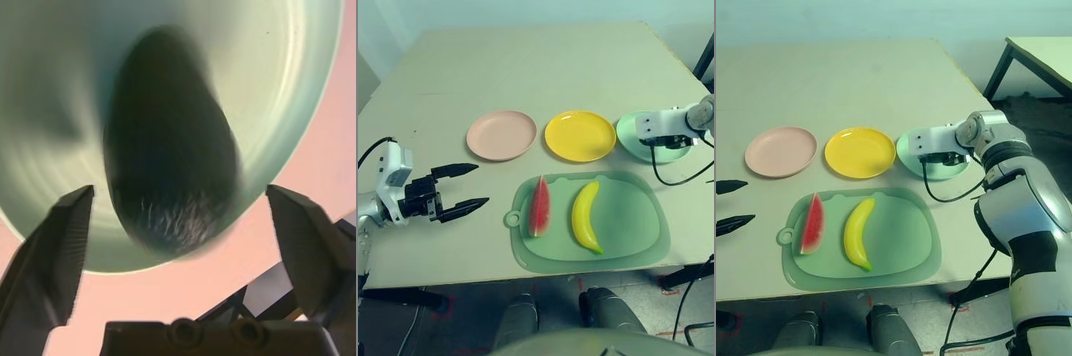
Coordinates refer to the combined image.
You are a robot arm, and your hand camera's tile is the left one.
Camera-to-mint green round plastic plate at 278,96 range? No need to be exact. 20 centimeters
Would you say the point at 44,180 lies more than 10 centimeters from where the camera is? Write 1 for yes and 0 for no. 1
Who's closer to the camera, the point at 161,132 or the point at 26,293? The point at 26,293
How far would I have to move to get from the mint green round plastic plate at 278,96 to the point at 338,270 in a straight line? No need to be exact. 15 centimeters
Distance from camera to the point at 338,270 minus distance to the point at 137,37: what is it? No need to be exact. -5 centimeters
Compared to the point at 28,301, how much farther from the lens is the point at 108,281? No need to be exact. 16 centimeters
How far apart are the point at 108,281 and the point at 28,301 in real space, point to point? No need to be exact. 17 centimeters
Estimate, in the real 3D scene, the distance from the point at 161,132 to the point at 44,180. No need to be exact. 7 centimeters
